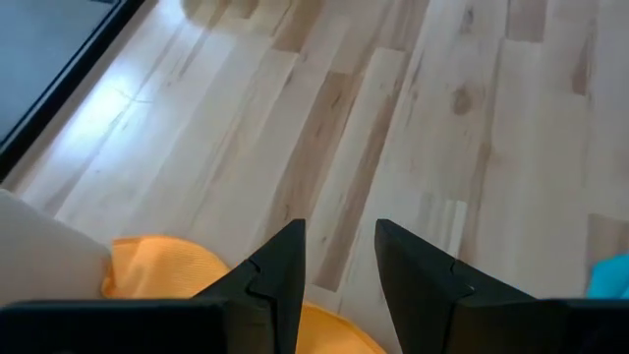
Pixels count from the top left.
**Question:** Distance from camera to the spot at 403,193: does it exceed 18 centimeters? Reply YES or NO.
**Answer:** YES

**Question:** Distance from camera to the spot at 312,145: does it exceed 50 centimeters? Reply YES or NO.
**Answer:** NO

**Question:** Distance from camera to the spot at 392,189: does it exceed 13 centimeters? Reply YES or NO.
**Answer:** YES

**Question:** Distance from camera to the spot at 327,133: does it exceed 20 centimeters? Reply YES or NO.
**Answer:** YES

